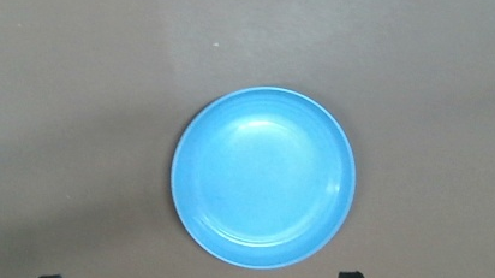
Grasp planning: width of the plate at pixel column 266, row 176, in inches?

~7.8 inches

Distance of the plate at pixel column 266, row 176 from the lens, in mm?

~516 millimeters

